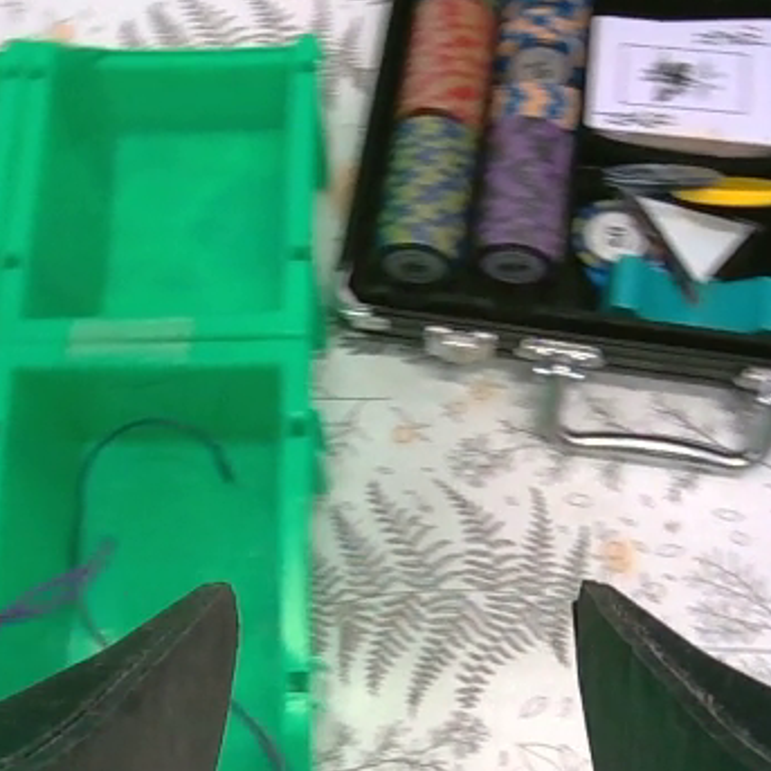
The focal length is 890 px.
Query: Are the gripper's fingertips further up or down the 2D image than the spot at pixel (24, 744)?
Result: Up.
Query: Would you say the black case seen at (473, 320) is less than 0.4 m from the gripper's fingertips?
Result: Yes.
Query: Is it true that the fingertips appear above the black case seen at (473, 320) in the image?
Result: No.
